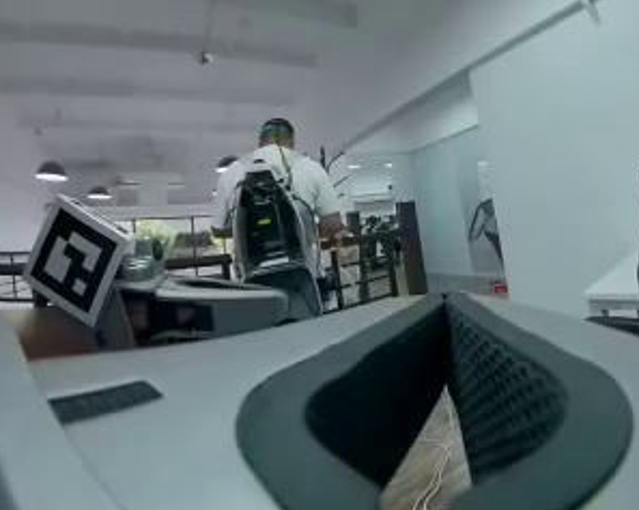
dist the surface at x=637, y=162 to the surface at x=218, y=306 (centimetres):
177.2
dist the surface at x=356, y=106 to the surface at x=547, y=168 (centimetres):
268.5
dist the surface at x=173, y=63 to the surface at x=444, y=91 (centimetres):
394.7
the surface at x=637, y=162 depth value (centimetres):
101.6
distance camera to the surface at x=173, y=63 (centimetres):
425.5
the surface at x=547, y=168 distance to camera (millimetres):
1541
